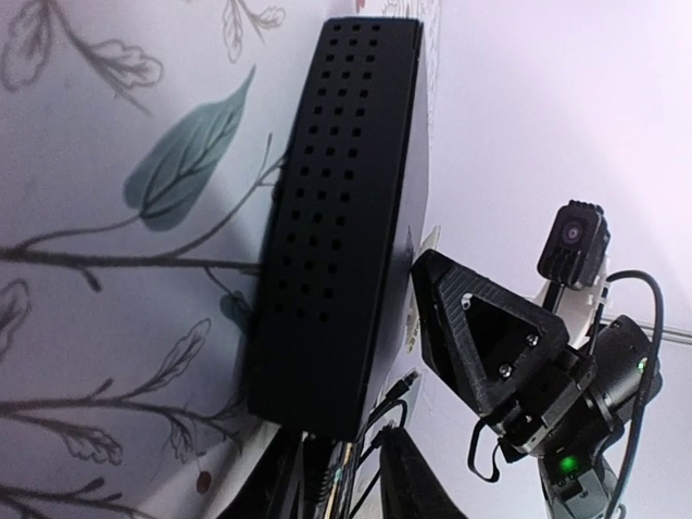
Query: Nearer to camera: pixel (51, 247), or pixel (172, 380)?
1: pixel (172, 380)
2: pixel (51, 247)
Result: 2
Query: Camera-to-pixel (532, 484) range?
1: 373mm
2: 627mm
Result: 2
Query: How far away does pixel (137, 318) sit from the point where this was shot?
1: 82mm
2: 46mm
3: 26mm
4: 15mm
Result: 2
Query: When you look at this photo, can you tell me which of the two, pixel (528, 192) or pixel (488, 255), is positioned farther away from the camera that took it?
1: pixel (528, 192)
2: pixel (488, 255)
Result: 2
